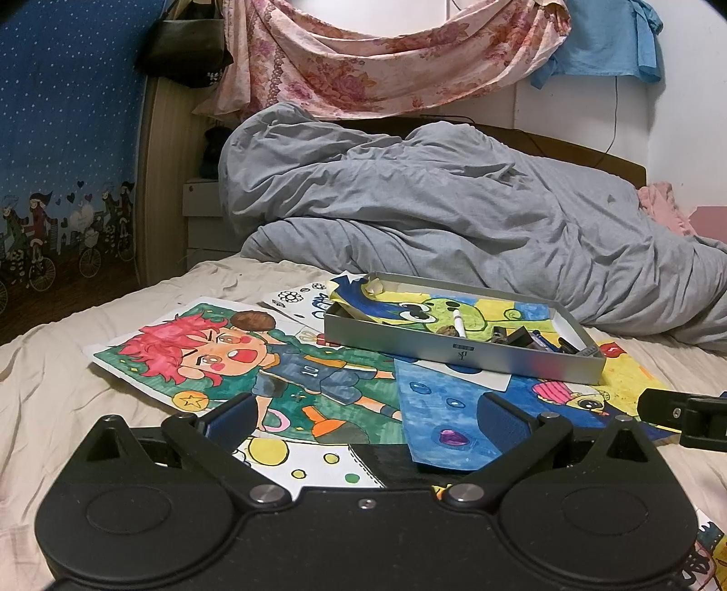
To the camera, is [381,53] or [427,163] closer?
[427,163]

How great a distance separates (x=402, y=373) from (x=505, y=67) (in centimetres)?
134.6

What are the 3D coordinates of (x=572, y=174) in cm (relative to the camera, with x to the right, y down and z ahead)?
(60.2, -41.4, 81.5)

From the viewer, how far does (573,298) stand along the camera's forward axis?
21.15 inches

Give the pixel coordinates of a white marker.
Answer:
[458,326]

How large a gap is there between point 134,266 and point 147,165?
356mm

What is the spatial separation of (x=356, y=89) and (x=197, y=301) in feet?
3.555

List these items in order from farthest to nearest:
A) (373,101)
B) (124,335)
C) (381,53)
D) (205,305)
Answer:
(373,101) → (381,53) → (205,305) → (124,335)

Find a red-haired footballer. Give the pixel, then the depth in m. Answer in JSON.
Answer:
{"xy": [236, 355], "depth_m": 0.349}

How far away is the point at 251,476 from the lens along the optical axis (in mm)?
63

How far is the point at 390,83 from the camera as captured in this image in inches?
42.62

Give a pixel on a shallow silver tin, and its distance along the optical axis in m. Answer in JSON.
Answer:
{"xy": [464, 357], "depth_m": 0.373}

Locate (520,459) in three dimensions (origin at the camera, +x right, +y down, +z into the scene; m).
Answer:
(0.033, 0.031, 0.064)

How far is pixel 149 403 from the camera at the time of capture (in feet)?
0.795

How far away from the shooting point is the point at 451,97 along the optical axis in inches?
43.03

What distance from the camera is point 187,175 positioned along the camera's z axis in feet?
3.641

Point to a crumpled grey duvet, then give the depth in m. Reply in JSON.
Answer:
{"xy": [455, 200], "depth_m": 0.648}

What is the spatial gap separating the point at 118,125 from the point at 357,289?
0.954m

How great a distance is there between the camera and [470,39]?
0.975 meters

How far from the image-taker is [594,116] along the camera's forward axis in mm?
1084

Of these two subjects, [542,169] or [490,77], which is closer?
[542,169]
